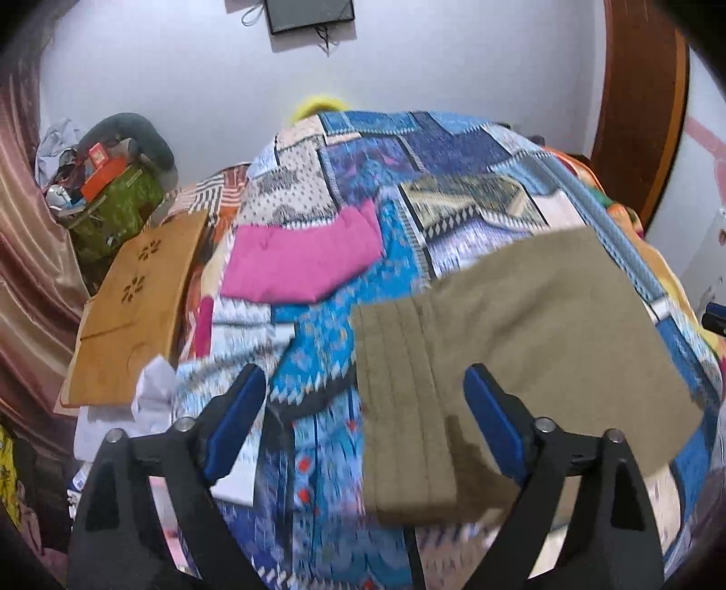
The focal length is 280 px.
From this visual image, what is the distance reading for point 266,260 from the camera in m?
0.409

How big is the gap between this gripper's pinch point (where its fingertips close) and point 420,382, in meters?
0.059

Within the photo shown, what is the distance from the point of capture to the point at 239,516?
17.0 cm

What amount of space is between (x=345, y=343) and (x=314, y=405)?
7.0 centimetres

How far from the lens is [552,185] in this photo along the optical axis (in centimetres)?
41.6

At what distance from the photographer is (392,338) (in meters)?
0.199

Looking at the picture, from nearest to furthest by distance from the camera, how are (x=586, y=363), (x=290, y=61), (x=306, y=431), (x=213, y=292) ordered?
1. (x=586, y=363)
2. (x=306, y=431)
3. (x=213, y=292)
4. (x=290, y=61)

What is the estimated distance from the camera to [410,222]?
375mm

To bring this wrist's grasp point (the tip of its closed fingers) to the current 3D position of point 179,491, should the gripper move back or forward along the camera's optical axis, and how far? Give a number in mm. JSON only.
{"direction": "back", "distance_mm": 90}

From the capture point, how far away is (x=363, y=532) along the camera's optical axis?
0.130 m

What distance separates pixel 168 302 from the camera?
16.52 inches

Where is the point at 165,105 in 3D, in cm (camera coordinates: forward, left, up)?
(90.9, 102.8, 96.4)

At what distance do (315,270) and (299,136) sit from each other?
434 mm

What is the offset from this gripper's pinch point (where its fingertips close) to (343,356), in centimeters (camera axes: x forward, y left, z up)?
(12.9, 2.0, -2.6)

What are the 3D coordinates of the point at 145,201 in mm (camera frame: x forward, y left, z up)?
(1054, 1130, 469)

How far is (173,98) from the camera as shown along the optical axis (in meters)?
0.904

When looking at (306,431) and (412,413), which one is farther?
(306,431)

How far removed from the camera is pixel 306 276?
385mm

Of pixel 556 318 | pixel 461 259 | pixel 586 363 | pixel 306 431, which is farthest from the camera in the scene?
pixel 461 259

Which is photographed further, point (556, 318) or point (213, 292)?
point (213, 292)

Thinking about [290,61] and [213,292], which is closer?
[213,292]

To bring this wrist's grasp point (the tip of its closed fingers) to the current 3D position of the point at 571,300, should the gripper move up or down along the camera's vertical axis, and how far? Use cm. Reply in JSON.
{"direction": "up", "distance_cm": 2.8}

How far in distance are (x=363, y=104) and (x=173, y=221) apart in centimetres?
113.2

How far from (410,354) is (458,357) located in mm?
34

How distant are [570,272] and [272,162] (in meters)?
0.639

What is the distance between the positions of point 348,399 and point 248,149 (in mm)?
1492

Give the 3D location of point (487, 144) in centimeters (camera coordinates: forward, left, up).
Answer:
(53.5, -28.3, 34.2)
